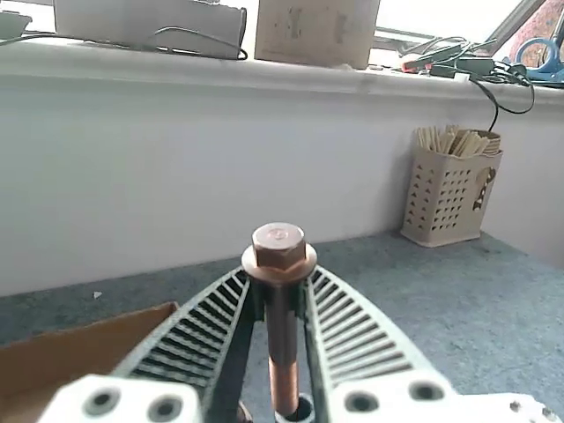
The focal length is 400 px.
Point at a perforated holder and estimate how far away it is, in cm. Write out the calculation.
Pixel: (449, 198)
Edge pixels: (441, 244), (458, 157)
Apparent size = √((458 − 441)² + (244 − 157)²) = 89 px
Physical size ≈ 15.3 cm
Distance = focal length × physical size ÷ apparent size = 400 × 15.3 ÷ 89 = 68.8 cm
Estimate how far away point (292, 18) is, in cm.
47.5
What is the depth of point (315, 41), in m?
0.500
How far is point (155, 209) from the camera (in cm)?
47.9
